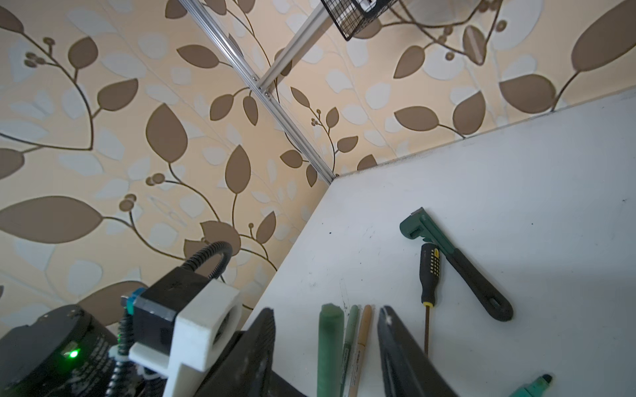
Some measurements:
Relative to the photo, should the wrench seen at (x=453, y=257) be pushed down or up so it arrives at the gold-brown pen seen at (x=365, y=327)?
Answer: down
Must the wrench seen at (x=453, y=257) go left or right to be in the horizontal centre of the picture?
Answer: left
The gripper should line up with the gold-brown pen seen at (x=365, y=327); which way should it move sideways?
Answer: right
